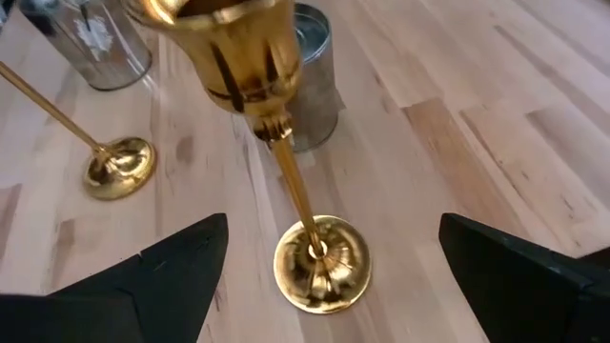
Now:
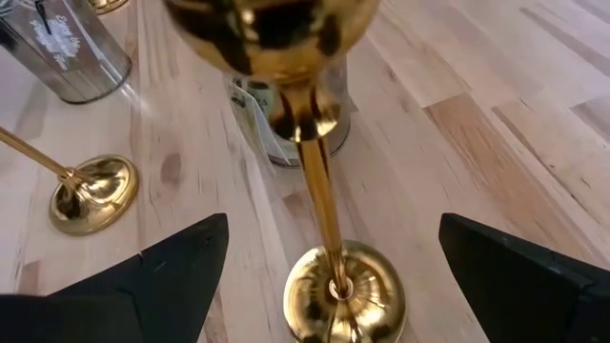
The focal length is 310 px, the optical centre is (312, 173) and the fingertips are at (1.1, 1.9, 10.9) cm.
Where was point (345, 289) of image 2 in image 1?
[321, 250]
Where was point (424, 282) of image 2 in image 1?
[387, 253]
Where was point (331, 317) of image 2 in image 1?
[311, 273]
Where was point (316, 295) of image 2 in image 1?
[300, 258]
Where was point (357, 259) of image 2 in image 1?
[336, 232]
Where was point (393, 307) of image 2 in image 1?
[358, 269]
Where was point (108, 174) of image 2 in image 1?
[132, 151]
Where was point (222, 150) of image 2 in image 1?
[228, 136]
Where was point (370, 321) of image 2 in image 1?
[340, 276]
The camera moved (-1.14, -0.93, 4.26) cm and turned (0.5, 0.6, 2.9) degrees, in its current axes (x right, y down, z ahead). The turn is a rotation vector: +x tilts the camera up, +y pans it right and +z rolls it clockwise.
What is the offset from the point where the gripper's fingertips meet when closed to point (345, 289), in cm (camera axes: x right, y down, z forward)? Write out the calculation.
Match in image 1: (321, 250)
Lens distortion: small
Corrected for the turn = (321, 250) rotated by (-0.5, -0.6, -2.9) degrees = (322, 252)
Shift in y = 252 − 289 = -37 px
Pixels from centre = 252 − 173 = 79 px
Depth = (focal length × move down − pixels from centre × move ahead) ÷ shift = (310 × (-0.93) − 79 × 4.26) ÷ (-37) = (-288.3 − 336.54) ÷ (-37) = -624.84 ÷ (-37) = 16.9 cm
Right of the camera = (x − centre x) × depth ÷ focal length = (345 − 312) × 16.9 ÷ 310 = 1.8 cm
Down from the camera = (y − centre y) × depth ÷ focal length = (289 − 173) × 16.9 ÷ 310 = 6.3 cm
From the fingertips = (right, down, depth) − fingertips = (1.8, 6.3, 16.9) − (1.1, 1.9, 10.9) = (0.7, 4.4, 6.0) cm
Between the fingers? no
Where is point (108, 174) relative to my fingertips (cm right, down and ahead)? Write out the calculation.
Match in image 1: (132, 151)
Lens distortion: small
Corrected for the turn = (132, 151) rotated by (-0.5, -0.6, -2.9) degrees = (127, 163)
Shift in x = 127 − 108 = 19 px
Pixels from centre = 127 − 312 = -185 px
Depth = (focal length × move right − pixels from centre × move ahead) ÷ shift = (310 × (-1.14) − (-185) × 4.26) ÷ 19 = (-353.4 − (-788.1)) ÷ 19 = 434.7 ÷ 19 = 22.9 cm
Right of the camera ≈ -15.3 cm
Down from the camera ≈ 0.1 cm
From the fingertips = (right, down, depth) − fingertips = (-15.3, 0.1, 22.9) − (1.1, 1.9, 10.9) = (-16.4, -1.8, 12.0) cm
Between the fingers? no
